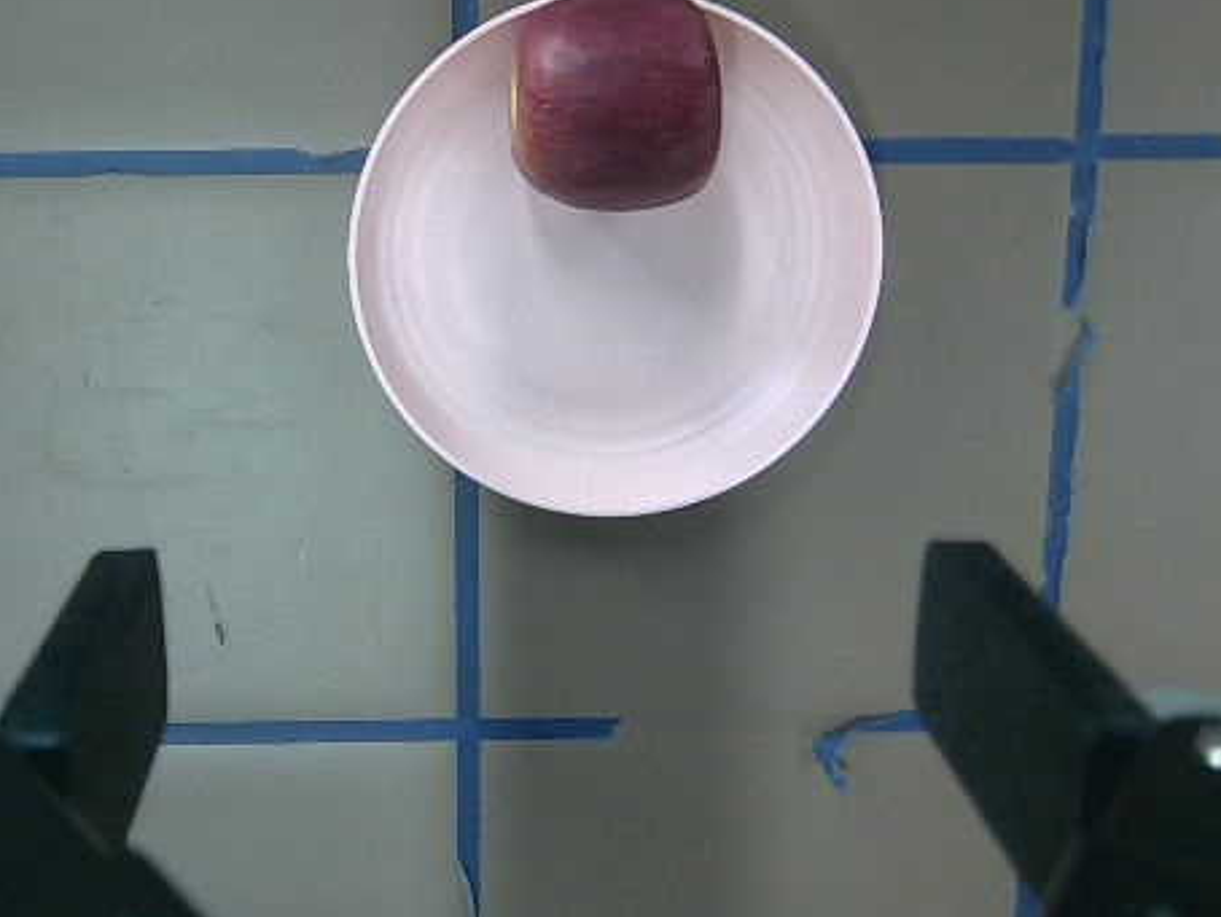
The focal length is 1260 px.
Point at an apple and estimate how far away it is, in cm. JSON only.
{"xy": [619, 84], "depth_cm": 40.3}
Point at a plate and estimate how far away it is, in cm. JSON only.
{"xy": [601, 361], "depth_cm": 49.2}
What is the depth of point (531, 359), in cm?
49.1
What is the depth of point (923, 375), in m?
0.50
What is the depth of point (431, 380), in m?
0.48
